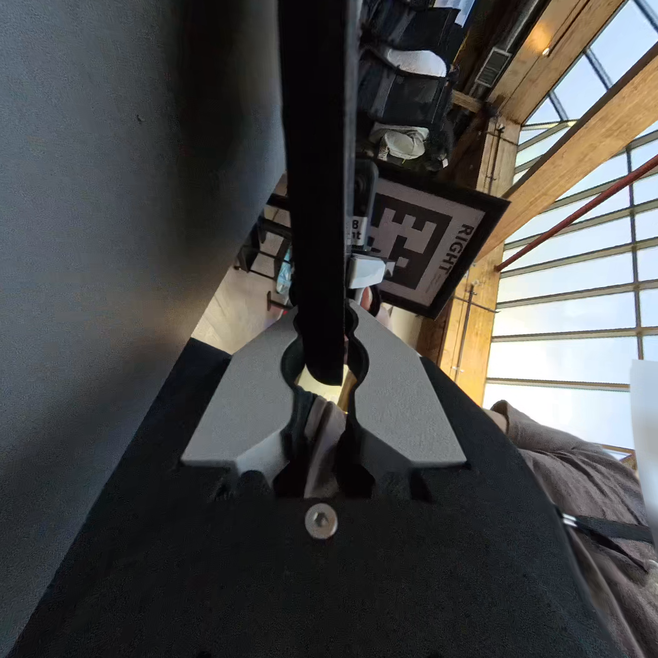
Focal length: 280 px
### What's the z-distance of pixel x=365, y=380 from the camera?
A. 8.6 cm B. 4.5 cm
A.

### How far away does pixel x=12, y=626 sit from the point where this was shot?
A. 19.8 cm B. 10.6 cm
B.

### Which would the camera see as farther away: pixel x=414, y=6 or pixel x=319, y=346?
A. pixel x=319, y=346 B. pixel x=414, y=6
B.

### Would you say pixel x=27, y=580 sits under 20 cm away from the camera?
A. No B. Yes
B.

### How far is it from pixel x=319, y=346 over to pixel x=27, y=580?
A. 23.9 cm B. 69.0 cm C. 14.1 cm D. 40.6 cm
C.

